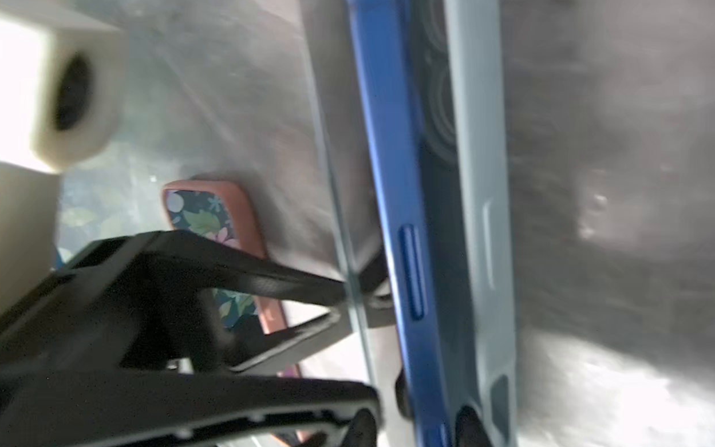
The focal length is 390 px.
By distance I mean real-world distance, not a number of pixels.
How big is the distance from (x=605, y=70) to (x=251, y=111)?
0.132 metres

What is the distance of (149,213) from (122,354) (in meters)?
0.178

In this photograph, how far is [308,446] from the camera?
108 mm

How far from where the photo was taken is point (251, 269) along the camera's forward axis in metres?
0.146

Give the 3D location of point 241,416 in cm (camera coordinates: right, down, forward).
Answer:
(-2.6, 4.1, 9.5)

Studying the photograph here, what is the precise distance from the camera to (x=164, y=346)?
157 millimetres

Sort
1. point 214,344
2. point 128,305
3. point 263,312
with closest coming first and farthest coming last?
1. point 128,305
2. point 214,344
3. point 263,312

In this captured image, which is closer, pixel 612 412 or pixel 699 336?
pixel 699 336

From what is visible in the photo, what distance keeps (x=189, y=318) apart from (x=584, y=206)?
0.139m

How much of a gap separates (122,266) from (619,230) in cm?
14.6

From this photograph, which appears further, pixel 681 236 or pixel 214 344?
pixel 214 344

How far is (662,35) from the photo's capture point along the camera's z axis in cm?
6.6

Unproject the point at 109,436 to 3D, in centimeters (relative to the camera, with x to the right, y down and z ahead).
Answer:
(-4.6, 3.8, 8.2)

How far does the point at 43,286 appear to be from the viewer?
0.435 feet

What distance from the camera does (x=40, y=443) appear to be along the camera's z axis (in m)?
0.080

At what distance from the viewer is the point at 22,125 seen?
0.304 feet

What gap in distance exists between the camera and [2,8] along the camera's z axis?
0.283ft
